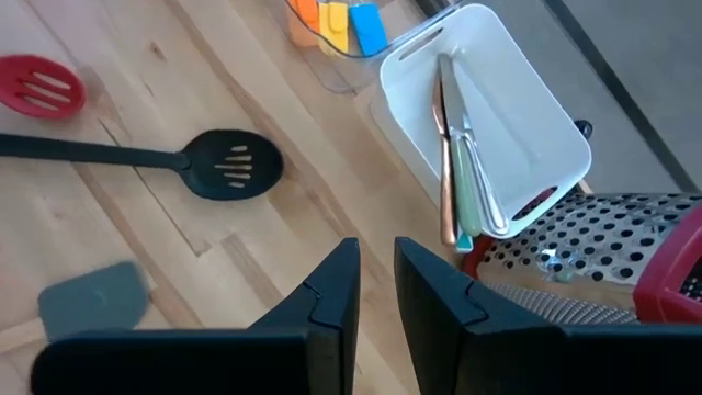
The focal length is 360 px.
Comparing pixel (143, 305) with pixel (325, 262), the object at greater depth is pixel (143, 305).
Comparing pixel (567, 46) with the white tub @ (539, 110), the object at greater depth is pixel (567, 46).
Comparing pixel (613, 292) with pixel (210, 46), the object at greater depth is pixel (210, 46).
